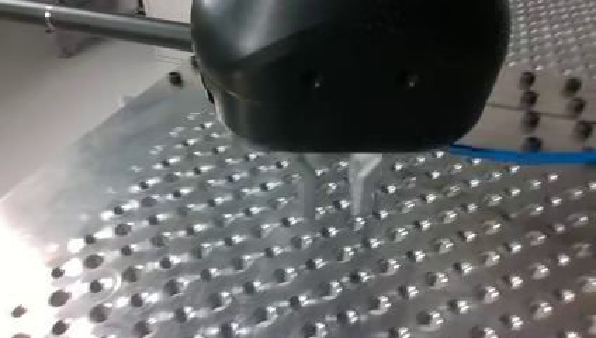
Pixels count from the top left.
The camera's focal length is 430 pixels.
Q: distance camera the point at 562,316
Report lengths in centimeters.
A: 16.9 cm
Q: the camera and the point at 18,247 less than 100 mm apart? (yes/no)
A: no
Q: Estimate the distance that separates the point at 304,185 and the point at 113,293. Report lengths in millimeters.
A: 104 mm
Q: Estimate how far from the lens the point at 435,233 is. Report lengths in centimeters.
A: 20.3 cm
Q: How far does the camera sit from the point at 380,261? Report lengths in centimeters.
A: 19.0 cm
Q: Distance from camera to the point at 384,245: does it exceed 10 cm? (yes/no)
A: yes
